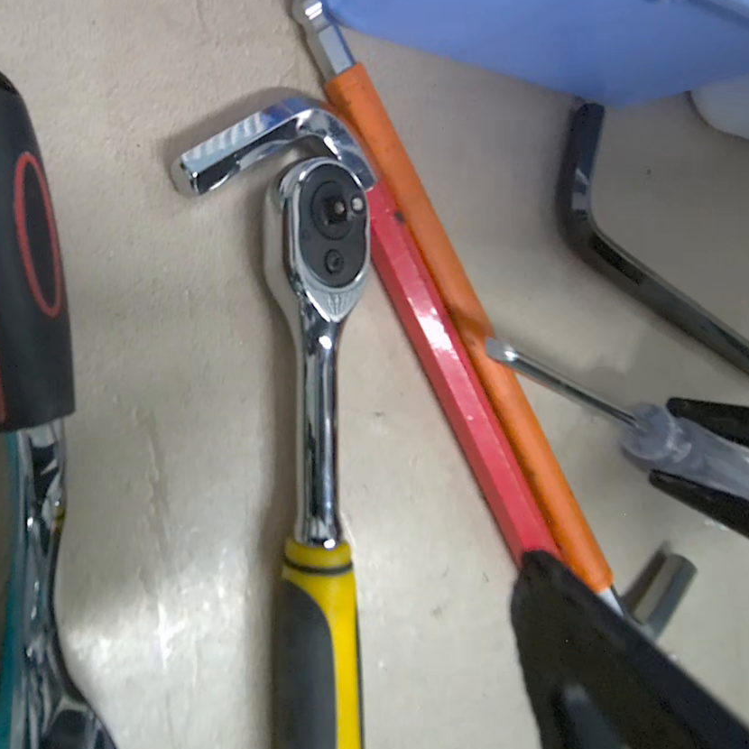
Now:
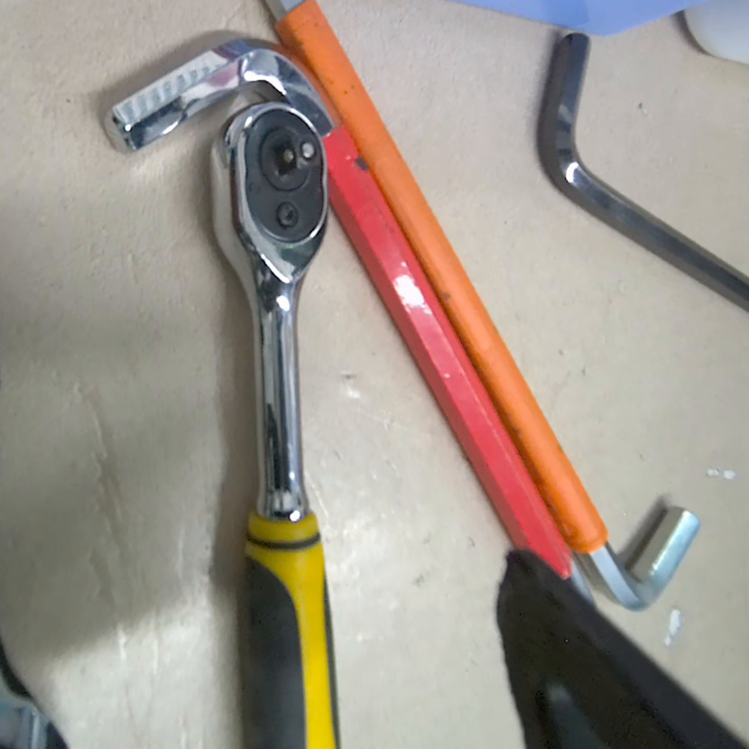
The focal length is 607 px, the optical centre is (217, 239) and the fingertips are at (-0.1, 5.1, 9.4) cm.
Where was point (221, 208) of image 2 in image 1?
[272, 252]
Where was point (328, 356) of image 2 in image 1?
[361, 394]
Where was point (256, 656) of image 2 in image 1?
[291, 675]
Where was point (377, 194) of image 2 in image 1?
[412, 245]
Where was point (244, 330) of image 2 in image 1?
[288, 365]
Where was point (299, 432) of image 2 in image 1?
[335, 464]
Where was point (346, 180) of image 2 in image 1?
[384, 231]
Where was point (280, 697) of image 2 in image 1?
[313, 715]
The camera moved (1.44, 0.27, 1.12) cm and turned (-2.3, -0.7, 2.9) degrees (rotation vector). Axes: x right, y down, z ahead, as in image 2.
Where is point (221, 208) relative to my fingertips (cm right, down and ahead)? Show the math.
Match in image 1: (272, 252)
Lens distortion: small
With the camera's turn undone = (272, 252) rotated by (2.3, 0.7, -2.9) degrees = (279, 225)
Shift in x = 279 - 221 = 58 px
Pixels from centre = 279 - 217 = 62 px
Depth = (focal length × move right - pixels from centre × move ahead) / shift = (607 × 1.44 - 62 × 1.12) / 58 = (874.08 - 69.44) / 58 = 804.64 / 58 = 13.9 cm
Right of the camera = (x - centre x) × depth / focal length = (221 - 217) × 13.9 / 607 = 0.1 cm
Down from the camera = (y - centre y) × depth / focal length = (208 - 239) × 13.9 / 607 = -0.7 cm
From the fingertips = (right, down, depth) - fingertips = (0.1, -0.7, 13.9) - (-0.1, 5.1, 9.4) = (0.2, -5.8, 4.5) cm
Would the fingertips close on that exact spot? no
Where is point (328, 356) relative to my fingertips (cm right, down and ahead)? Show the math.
Match in image 1: (361, 394)
Lens distortion: small
With the camera's turn undone = (361, 394) rotated by (2.3, 0.7, -2.9) degrees = (375, 361)
Shift in x = 375 - 328 = 47 px
Pixels from centre = 375 - 217 = 158 px
Depth = (focal length × move right - pixels from centre × move ahead) / shift = (607 × 1.44 - 158 × 1.12) / 47 = (874.08 - 176.96) / 47 = 697.12 / 47 = 14.8 cm
Right of the camera ≈ 2.7 cm
Down from the camera ≈ 2.7 cm
From the fingertips = (right, down, depth) - fingertips = (2.7, 2.7, 14.8) - (-0.1, 5.1, 9.4) = (2.8, -2.4, 5.4) cm
Would the fingertips close on that exact spot? no
